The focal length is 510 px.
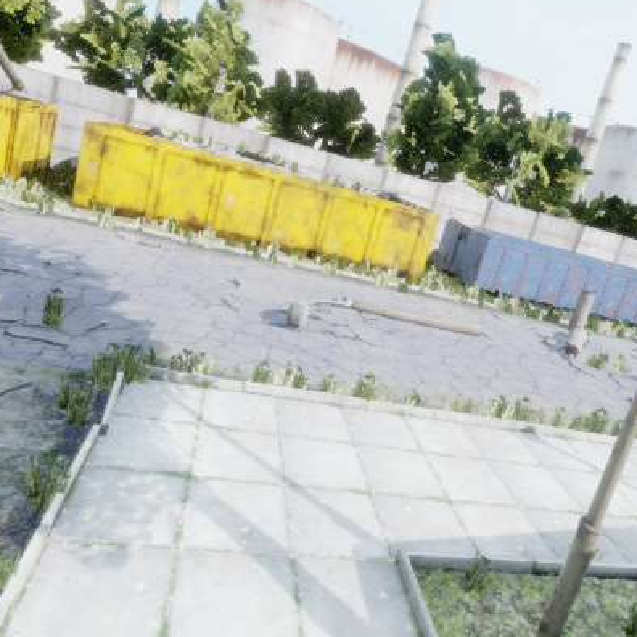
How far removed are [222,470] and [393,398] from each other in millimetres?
3588

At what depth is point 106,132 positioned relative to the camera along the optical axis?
51.9 feet

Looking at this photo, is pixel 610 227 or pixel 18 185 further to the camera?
pixel 610 227

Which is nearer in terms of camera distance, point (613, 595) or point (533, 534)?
point (613, 595)

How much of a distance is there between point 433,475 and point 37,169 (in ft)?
62.4

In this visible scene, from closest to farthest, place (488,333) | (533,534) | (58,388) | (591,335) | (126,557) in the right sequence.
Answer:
(126,557) → (533,534) → (58,388) → (488,333) → (591,335)

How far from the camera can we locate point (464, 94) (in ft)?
82.5

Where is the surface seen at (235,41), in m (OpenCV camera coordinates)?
(-3.93, -13.44, 24.11)

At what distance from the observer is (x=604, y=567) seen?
5512 millimetres

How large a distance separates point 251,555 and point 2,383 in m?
3.64

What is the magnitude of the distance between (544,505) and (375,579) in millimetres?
2945

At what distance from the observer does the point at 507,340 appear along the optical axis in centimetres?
1404

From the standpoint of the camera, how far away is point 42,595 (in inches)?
163

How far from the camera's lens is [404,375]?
31.9 feet

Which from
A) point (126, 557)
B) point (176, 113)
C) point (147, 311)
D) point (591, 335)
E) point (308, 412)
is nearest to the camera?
point (126, 557)

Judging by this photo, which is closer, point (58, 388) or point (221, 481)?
point (221, 481)

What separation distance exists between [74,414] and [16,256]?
629cm

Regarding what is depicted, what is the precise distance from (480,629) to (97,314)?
7.12 metres

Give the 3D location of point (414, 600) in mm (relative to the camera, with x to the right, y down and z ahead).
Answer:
(852, 2393, 4633)

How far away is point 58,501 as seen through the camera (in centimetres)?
482

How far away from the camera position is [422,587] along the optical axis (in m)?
4.92

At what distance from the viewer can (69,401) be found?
247 inches

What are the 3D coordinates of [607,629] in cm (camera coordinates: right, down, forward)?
(273, 290, 489)
